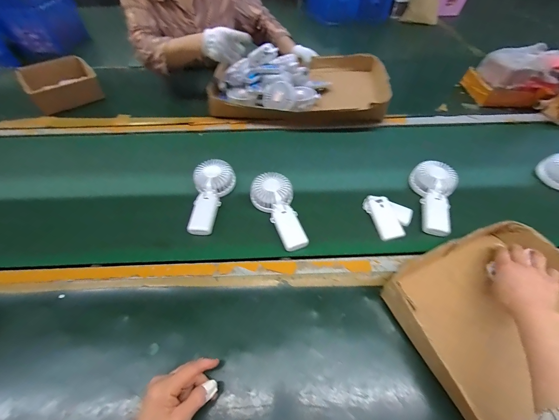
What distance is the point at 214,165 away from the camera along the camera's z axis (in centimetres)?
57.5

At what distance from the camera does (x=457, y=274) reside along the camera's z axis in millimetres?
459

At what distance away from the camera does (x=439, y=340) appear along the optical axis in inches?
16.81

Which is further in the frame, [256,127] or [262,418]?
[256,127]

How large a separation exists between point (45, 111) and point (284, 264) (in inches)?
35.15

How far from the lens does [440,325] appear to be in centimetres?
43.5

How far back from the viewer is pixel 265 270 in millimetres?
465

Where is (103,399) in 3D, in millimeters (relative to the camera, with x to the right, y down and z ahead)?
(-248, 266, 364)

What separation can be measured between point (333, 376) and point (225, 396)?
15.3cm

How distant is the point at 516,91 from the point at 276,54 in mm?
734

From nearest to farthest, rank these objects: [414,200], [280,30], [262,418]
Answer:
[262,418] < [414,200] < [280,30]

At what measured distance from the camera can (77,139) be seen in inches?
30.97

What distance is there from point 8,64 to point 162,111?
1.013 metres

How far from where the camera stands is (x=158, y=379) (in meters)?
0.323

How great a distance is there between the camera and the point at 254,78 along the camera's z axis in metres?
0.790

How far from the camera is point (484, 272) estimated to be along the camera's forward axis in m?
0.451

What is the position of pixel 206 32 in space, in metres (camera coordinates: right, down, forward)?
(-0.200, -0.485, 0.710)

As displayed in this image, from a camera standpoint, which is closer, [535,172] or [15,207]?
[15,207]

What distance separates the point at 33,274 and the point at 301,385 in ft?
1.642

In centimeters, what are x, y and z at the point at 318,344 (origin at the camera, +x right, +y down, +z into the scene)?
(5.9, 20.3, 39.2)

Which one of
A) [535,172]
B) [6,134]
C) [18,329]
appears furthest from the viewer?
[6,134]

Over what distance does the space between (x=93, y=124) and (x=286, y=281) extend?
0.748 m

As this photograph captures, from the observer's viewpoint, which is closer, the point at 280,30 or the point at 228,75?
the point at 228,75
